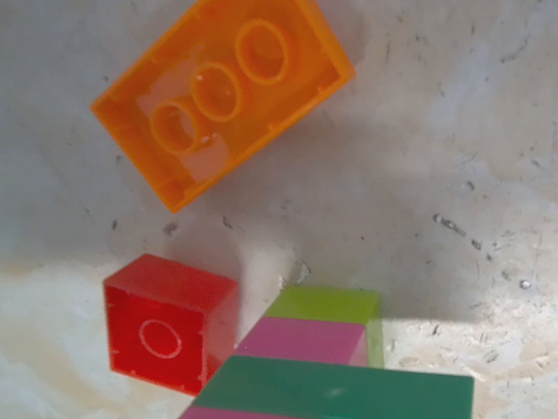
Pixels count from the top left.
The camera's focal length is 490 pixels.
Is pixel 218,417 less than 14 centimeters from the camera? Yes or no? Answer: yes
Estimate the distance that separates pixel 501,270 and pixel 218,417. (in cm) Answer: About 8.5 centimeters.
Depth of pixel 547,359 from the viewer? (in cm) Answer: 13.5 centimeters.
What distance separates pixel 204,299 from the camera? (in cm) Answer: Depth: 15.7 centimeters.
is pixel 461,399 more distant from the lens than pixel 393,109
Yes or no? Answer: no
